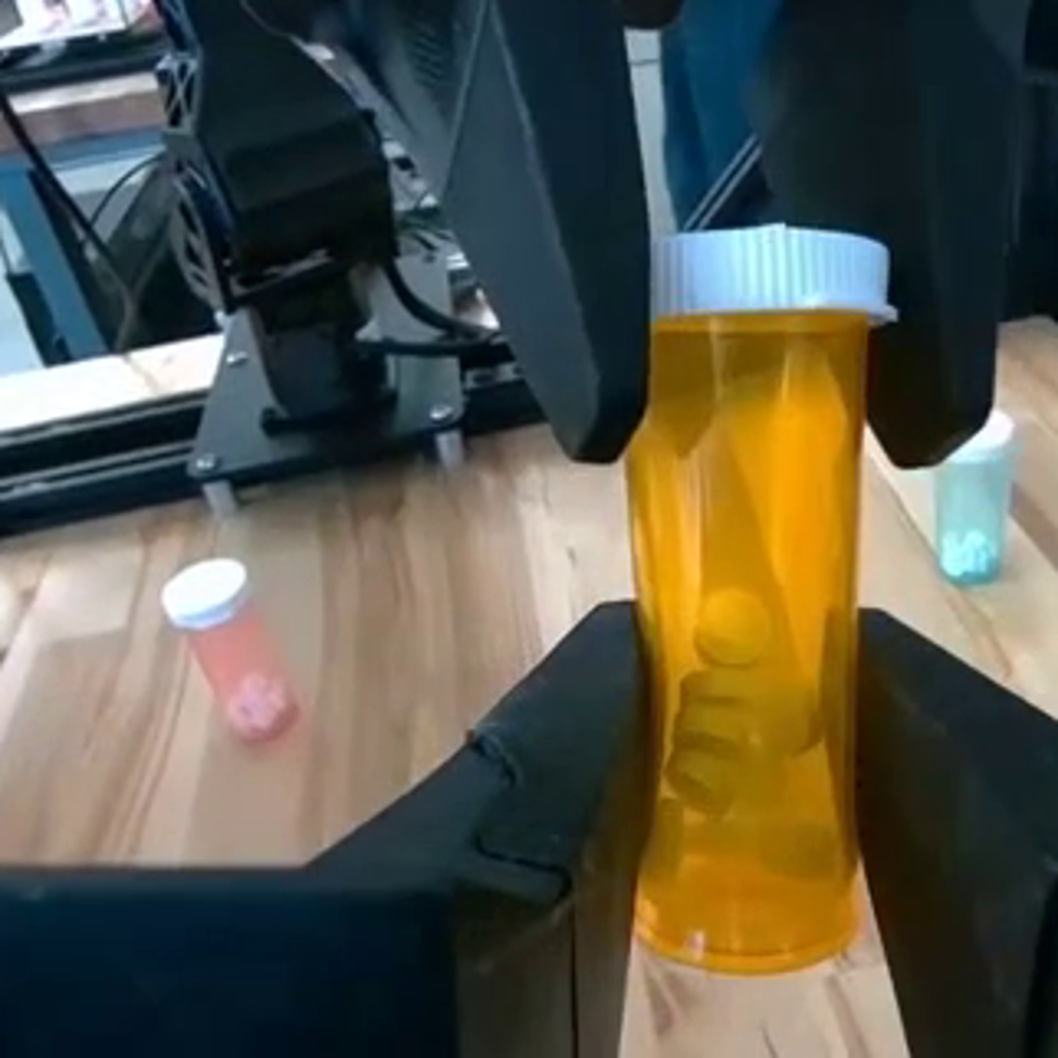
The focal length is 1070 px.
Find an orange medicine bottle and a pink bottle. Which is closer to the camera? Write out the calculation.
Orange medicine bottle: at (770, 307), depth ≈ 8.7 cm
Pink bottle: at (208, 609), depth ≈ 33.0 cm
Comparison: 8.7 < 33.0
Closer: orange medicine bottle
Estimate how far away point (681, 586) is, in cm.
9.1
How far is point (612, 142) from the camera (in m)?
0.088
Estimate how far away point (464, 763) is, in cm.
7.1
